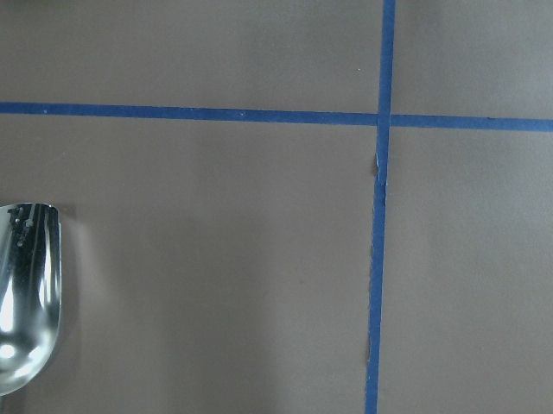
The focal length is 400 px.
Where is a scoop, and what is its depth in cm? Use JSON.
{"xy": [22, 293], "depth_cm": 32.7}
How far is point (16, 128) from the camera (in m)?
0.345
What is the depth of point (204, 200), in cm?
34.0
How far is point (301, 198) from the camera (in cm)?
33.7
